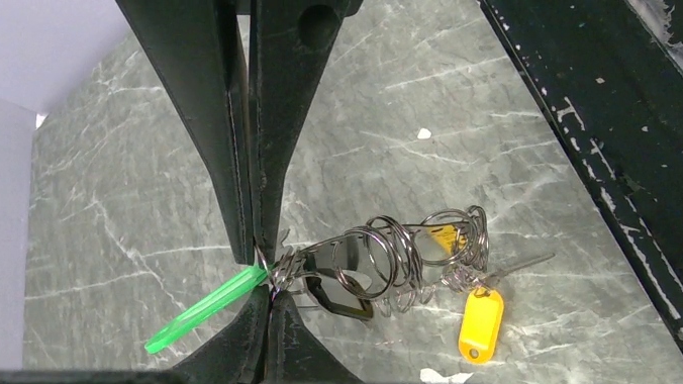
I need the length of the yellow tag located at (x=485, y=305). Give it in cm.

4.5 cm

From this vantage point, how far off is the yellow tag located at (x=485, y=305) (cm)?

26.4 cm

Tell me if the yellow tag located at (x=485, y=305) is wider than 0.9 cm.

yes

